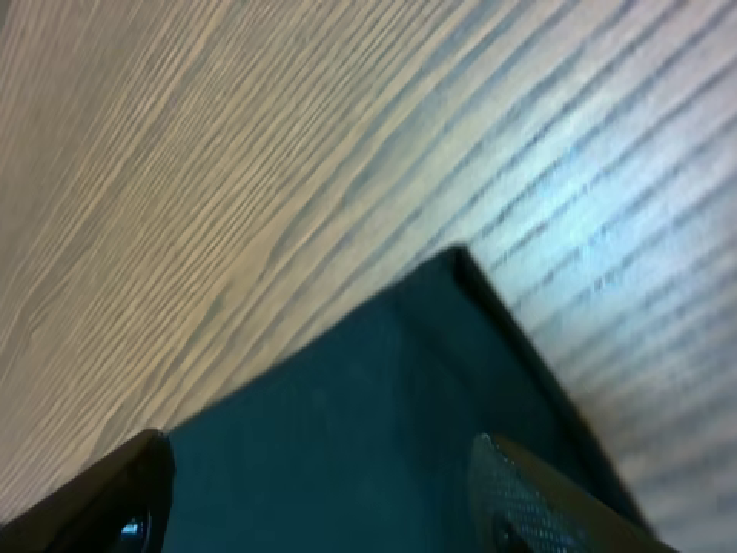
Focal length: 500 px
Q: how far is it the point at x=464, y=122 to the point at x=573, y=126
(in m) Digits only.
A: 0.030
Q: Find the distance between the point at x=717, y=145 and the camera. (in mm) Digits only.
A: 124
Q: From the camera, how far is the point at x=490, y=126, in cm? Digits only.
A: 15.0
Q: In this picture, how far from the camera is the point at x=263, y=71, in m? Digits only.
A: 0.192
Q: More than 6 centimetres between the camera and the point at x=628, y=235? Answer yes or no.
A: Yes
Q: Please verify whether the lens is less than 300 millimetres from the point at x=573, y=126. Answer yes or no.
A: Yes
